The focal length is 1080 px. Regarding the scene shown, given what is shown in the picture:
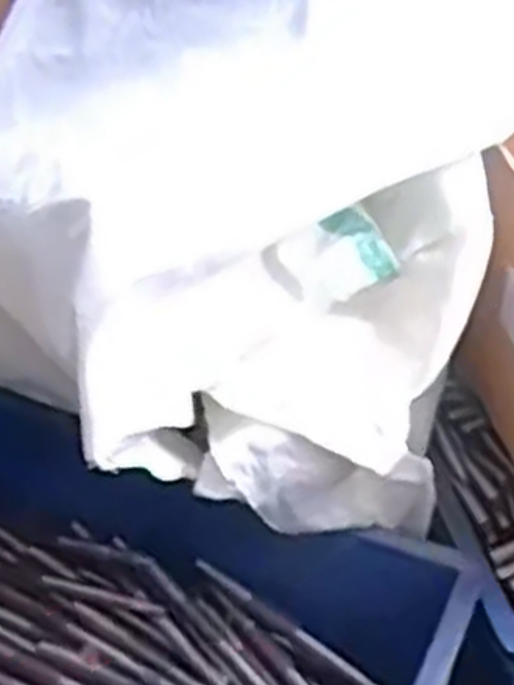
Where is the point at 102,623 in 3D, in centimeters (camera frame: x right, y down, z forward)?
(-10.6, 19.2, 77.2)

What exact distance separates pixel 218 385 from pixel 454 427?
27.1cm

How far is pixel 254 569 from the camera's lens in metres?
0.856

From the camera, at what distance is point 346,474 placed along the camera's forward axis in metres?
0.658

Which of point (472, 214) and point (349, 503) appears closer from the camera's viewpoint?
point (472, 214)

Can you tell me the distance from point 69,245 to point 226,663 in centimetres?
30.7

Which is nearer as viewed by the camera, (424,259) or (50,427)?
(424,259)

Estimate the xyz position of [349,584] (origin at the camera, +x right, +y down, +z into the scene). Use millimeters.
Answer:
(74, 192, 878)

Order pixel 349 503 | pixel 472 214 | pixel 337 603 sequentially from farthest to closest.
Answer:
pixel 337 603, pixel 349 503, pixel 472 214

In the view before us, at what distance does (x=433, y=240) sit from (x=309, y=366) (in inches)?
4.19

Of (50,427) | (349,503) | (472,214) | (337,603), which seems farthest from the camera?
(337,603)

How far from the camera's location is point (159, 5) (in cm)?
78.8

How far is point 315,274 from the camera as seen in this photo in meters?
0.644

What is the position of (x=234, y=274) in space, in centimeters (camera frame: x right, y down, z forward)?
(-1.3, -3.9, 61.7)

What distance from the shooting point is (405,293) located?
65.3 centimetres

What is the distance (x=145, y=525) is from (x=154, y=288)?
30.2 centimetres

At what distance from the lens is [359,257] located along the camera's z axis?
2.150 ft

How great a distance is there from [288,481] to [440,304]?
13.5 cm

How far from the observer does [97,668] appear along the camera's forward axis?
768mm

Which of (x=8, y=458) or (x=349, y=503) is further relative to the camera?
(x=8, y=458)

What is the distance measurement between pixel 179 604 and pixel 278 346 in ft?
0.718

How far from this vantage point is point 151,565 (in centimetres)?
75.7

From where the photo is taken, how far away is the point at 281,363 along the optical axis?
2.087 ft
